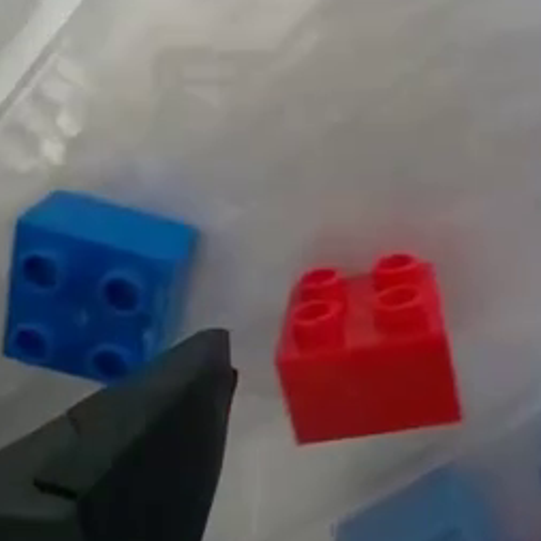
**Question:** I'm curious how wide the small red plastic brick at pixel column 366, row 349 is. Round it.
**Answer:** Somewhere near 3cm.

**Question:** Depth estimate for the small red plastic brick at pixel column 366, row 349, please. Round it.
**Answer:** I'd say 12cm.

